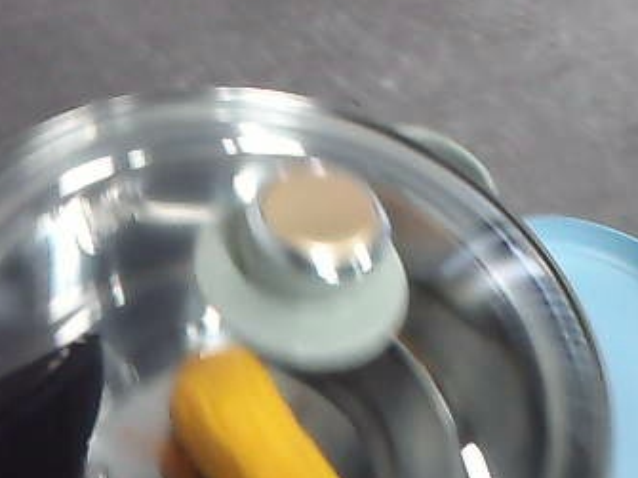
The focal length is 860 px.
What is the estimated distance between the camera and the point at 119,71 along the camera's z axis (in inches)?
23.39

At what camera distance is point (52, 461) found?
0.118 meters

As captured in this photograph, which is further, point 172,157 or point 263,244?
point 172,157

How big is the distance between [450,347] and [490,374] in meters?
0.028

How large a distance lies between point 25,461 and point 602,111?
2.135 ft

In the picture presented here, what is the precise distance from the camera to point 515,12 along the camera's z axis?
2.531ft

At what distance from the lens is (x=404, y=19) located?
0.722 meters

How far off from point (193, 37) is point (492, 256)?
354 mm

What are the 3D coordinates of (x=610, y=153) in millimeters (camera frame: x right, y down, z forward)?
(226, -66, 653)

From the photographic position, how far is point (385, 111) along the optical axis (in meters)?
0.629

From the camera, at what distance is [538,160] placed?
0.628 meters

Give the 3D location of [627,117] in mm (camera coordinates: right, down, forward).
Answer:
(255, -101, 693)

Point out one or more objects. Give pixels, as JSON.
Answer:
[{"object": "lid", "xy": [240, 357]}]

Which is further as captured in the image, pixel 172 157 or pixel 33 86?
pixel 33 86

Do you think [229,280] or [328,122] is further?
[328,122]

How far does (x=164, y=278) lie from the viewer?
38.0 centimetres

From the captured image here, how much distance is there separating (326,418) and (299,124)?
141mm

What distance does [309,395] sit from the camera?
0.424m
